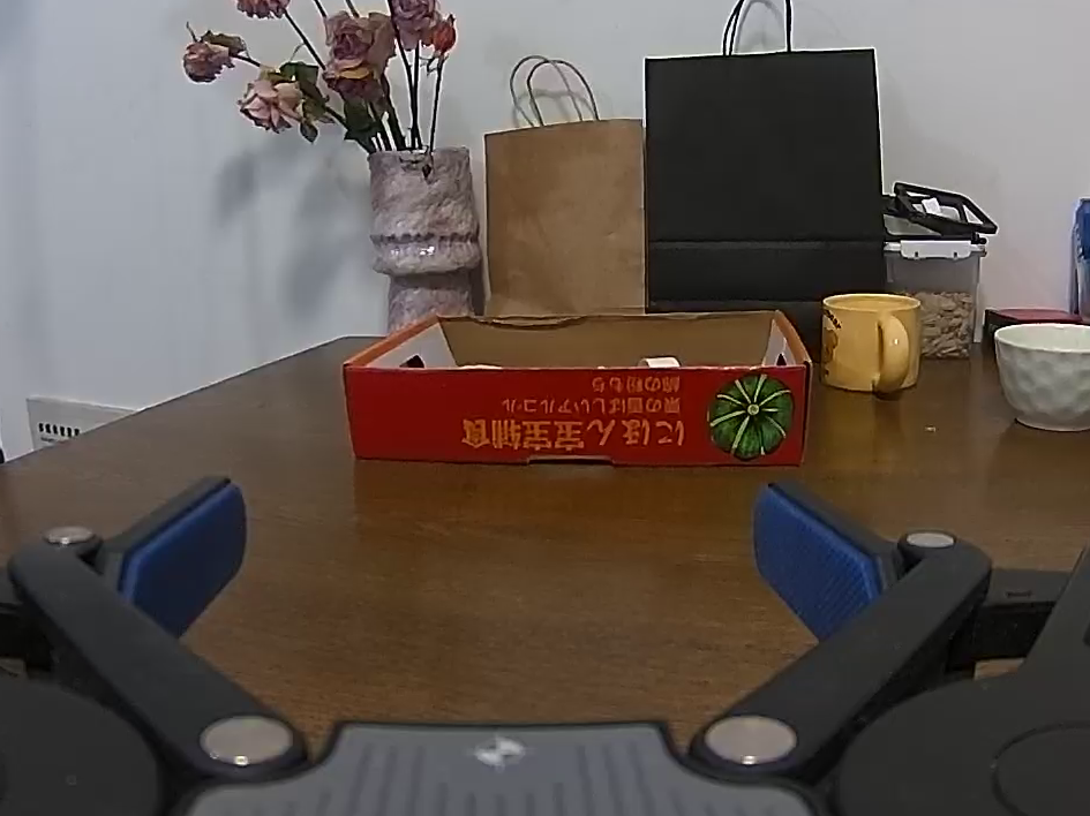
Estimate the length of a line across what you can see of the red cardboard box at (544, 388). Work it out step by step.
Real size ≈ 31.9 cm
Endpoints: (345, 388), (807, 388)
Size in pixels = 807 - 345 = 462 px
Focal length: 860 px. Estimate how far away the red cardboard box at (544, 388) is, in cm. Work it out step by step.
Depth = focal length · real size / size in pixels = 860 · 31.9 / 462 = 59.4 cm
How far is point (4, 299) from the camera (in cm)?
145.8
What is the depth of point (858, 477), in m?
0.511
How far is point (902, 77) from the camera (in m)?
0.882
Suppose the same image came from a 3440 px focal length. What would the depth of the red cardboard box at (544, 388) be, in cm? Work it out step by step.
Depth = focal length · real size / size in pixels = 3440 · 31.9 / 462 = 237.5 cm
